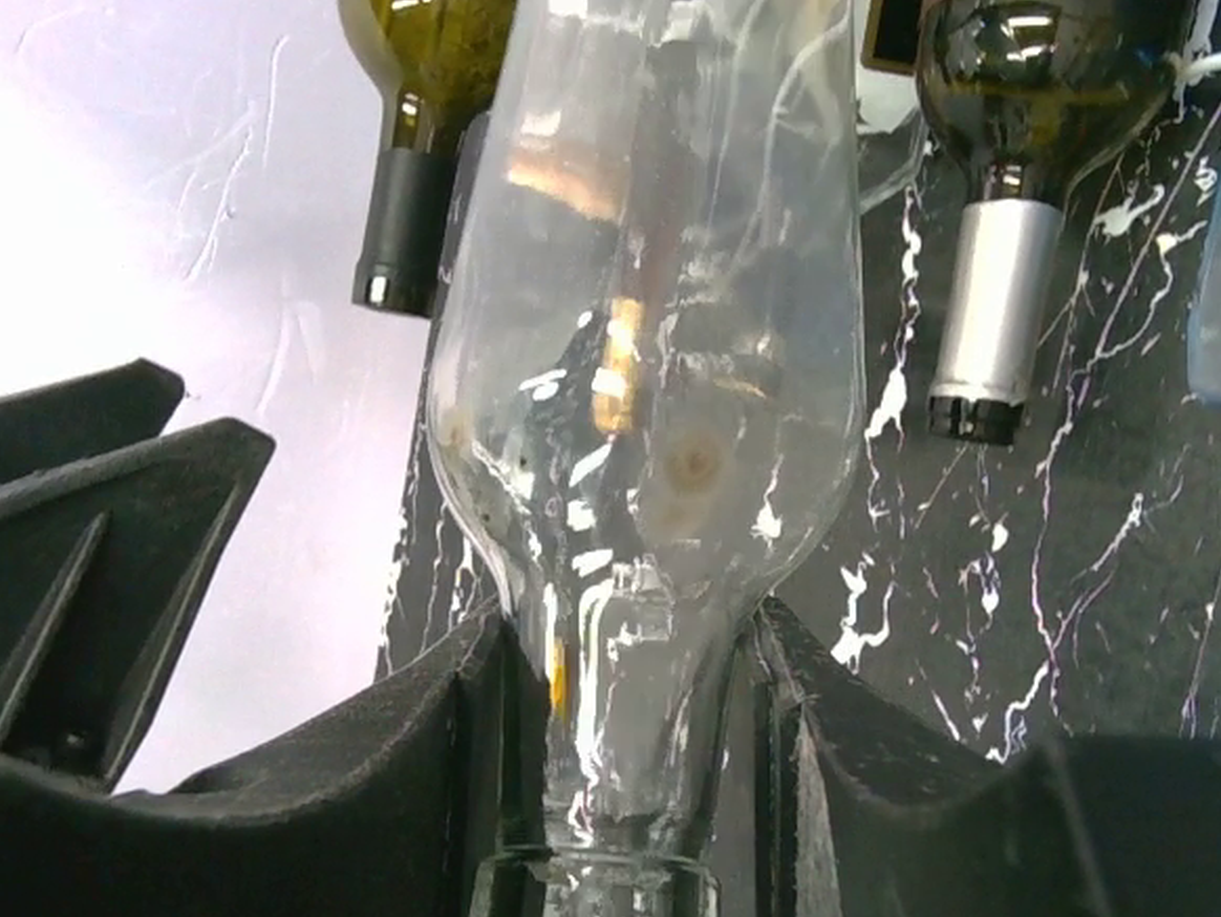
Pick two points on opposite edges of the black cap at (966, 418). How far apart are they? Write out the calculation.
Physical size ≈ 2.5 cm
Opposite edges: (931, 414), (1016, 426)
Size in the image = √((1016 − 931)² + (426 − 414)²) = 86 px
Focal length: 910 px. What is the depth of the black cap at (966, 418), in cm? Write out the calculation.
Depth = focal length × physical size ÷ size in the image = 910 × 2.5 ÷ 86 = 26.5 cm
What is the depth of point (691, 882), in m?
0.112
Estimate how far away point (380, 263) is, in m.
0.327
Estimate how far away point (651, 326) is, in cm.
11.5
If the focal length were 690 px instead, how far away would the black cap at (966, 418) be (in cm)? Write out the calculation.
Depth = focal length × physical size ÷ size in the image = 690 × 2.5 ÷ 86 = 20.1 cm
